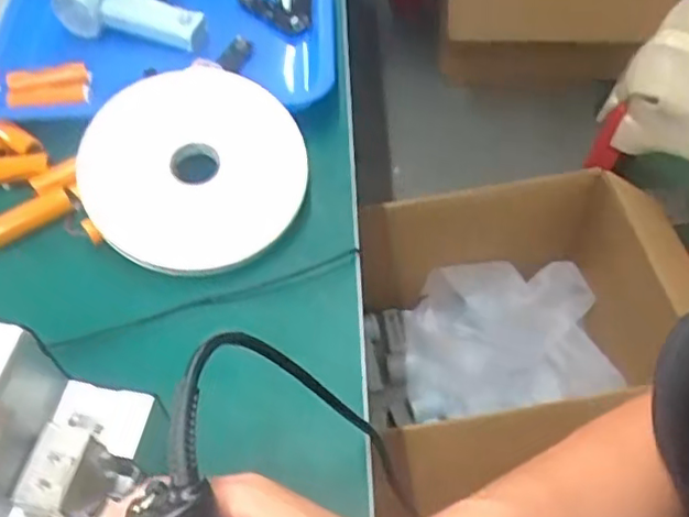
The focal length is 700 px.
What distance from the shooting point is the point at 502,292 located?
1.247 m

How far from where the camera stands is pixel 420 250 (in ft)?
4.099

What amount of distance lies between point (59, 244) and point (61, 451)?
237 millimetres

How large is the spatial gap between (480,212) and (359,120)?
0.390 m

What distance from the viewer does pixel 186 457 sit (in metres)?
0.286

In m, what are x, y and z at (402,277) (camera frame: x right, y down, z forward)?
(0.110, 0.037, 1.330)

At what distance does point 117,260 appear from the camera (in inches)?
21.72

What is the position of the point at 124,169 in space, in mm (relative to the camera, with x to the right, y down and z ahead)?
(-176, -71, 557)

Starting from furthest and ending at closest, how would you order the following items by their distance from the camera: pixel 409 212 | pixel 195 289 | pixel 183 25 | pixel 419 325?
pixel 419 325 → pixel 409 212 → pixel 183 25 → pixel 195 289

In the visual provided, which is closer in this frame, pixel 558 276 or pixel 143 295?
pixel 143 295

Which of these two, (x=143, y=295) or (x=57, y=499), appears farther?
(x=143, y=295)

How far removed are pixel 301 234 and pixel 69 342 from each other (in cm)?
19.8

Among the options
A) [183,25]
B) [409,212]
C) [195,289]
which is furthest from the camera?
[409,212]

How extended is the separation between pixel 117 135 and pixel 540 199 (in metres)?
0.776

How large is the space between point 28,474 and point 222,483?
0.121 meters

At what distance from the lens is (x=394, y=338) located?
1299 millimetres

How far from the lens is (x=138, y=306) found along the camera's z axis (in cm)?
53.4

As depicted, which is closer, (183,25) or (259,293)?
(259,293)

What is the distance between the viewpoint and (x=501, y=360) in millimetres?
1206

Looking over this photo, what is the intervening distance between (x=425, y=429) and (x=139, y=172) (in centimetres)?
50.4

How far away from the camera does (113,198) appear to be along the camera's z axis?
1.837ft

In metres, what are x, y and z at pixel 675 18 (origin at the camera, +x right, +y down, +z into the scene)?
(0.519, -0.378, 1.093)

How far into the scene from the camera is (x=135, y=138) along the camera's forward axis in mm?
566
